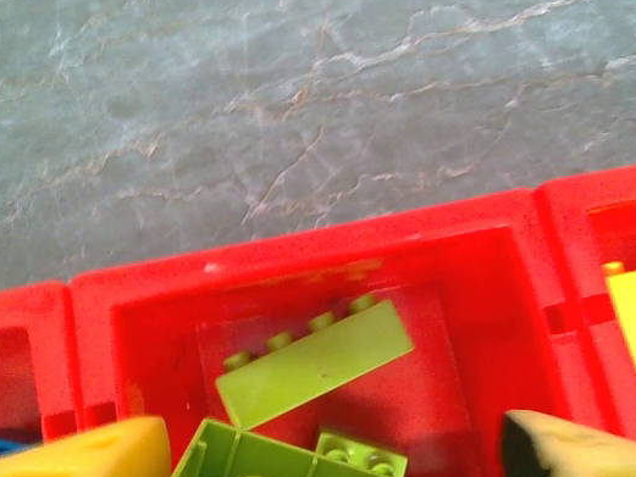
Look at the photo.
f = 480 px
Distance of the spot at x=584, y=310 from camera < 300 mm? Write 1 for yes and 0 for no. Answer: 1
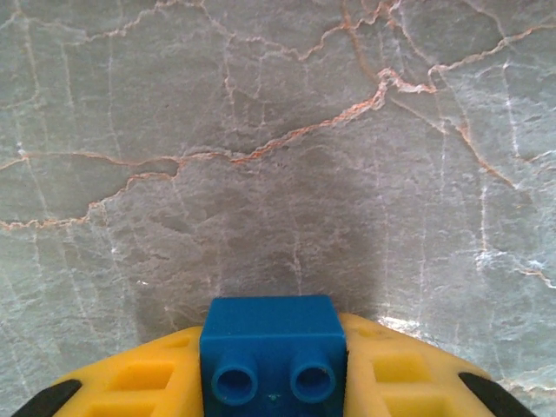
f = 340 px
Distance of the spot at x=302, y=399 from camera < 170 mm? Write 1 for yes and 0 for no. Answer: 1
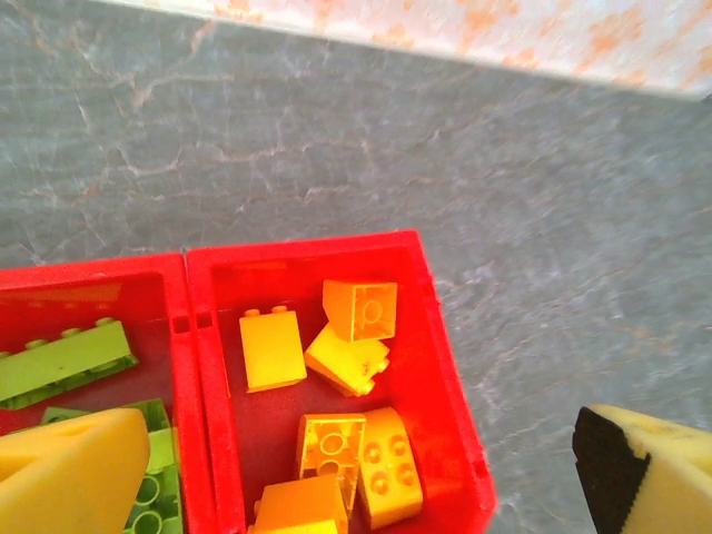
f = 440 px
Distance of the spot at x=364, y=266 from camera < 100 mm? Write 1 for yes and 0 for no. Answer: 0
